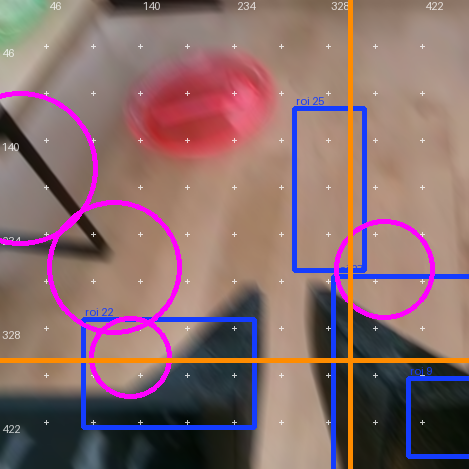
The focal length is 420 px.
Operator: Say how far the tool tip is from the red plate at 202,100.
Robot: 39.3 cm
